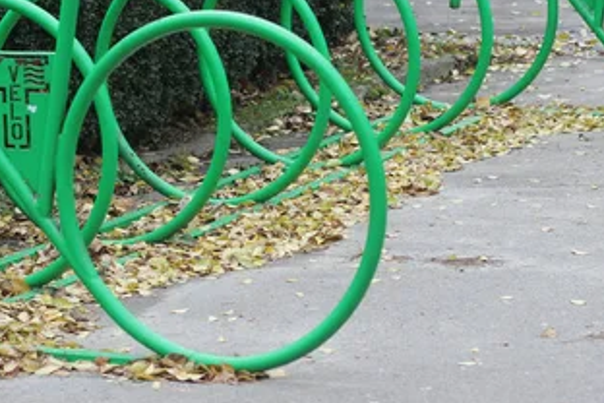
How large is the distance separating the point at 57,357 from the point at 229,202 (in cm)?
265

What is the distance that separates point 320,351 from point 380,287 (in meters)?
0.97

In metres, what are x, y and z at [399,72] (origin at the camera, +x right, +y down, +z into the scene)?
(0.52, -0.68, 13.56)

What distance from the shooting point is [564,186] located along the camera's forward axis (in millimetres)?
10097

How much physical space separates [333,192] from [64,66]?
9.64 ft

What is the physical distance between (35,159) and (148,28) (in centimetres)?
67

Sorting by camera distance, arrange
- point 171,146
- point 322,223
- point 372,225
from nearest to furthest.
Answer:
point 372,225 → point 322,223 → point 171,146

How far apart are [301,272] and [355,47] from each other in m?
6.20

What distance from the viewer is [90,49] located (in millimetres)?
10790

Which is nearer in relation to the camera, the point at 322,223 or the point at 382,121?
the point at 322,223

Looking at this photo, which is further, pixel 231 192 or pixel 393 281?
pixel 231 192

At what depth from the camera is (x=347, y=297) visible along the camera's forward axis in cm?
650

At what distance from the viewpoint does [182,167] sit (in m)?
11.1

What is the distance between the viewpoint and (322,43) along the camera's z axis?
30.9 feet

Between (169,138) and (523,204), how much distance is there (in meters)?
2.40

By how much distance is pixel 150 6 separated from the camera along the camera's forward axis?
11067 mm

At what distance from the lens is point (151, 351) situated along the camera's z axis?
277 inches

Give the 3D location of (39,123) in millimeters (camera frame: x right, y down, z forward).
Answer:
(-743, -222, 7263)

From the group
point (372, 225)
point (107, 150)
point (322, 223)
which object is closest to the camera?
point (372, 225)

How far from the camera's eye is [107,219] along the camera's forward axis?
968cm

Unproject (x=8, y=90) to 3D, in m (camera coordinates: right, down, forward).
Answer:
(-0.84, -0.32, 7.30)

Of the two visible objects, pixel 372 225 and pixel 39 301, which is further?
pixel 39 301

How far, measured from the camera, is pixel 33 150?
7.30 m
